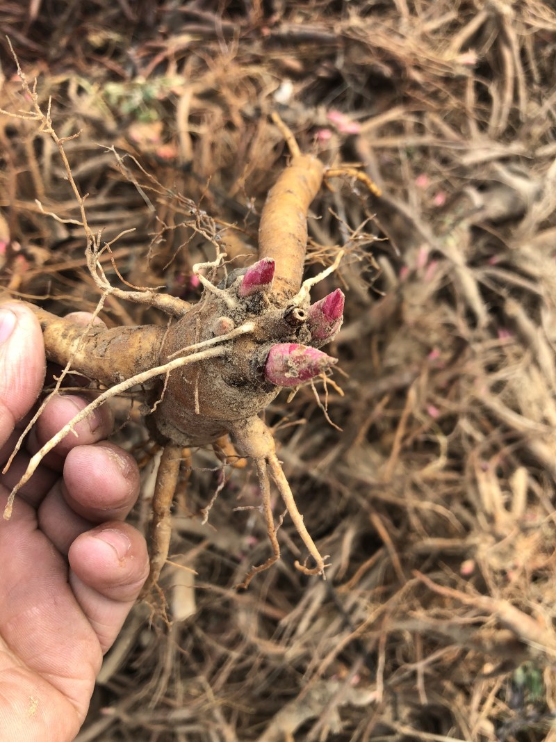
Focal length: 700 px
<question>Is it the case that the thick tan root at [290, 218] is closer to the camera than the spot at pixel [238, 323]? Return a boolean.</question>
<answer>False</answer>
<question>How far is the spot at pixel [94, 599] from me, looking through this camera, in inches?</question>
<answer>~6.1 inches.</answer>
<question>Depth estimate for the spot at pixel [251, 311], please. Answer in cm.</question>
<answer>~12.9 centimetres.</answer>
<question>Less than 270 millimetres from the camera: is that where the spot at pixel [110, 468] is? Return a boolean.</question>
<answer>True</answer>
